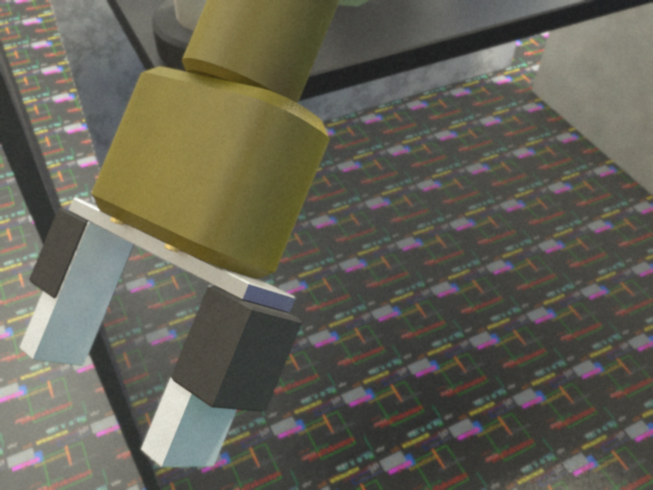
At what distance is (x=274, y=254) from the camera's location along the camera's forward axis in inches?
9.14

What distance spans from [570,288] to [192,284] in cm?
91.2

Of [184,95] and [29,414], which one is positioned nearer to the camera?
[184,95]

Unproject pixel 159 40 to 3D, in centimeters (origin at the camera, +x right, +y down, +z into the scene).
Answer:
(-15.7, -19.3, 64.6)

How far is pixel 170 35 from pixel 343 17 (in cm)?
19.6

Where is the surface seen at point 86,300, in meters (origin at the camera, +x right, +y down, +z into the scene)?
(-0.097, 0.022, 0.276)

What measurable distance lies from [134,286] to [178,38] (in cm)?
108.3

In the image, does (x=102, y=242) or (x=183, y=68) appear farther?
(x=183, y=68)

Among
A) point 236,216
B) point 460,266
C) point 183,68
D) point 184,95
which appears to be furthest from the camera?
point 460,266

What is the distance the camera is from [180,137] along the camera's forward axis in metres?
0.236

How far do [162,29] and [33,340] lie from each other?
1.459 feet

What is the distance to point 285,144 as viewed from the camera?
221 mm

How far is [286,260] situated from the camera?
5.552 ft

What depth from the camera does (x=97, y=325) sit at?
0.932ft

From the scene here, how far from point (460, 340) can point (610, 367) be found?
33.1 cm

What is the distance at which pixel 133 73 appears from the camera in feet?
5.458

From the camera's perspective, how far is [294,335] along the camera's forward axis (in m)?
0.225

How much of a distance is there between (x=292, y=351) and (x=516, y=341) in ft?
1.660

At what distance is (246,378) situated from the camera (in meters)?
0.214

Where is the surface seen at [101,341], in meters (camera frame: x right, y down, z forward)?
(-0.254, 0.109, 0.775)

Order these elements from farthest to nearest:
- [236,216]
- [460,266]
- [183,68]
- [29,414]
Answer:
1. [460,266]
2. [29,414]
3. [183,68]
4. [236,216]

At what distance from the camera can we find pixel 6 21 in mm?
2387

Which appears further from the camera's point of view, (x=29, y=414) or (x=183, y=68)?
(x=29, y=414)
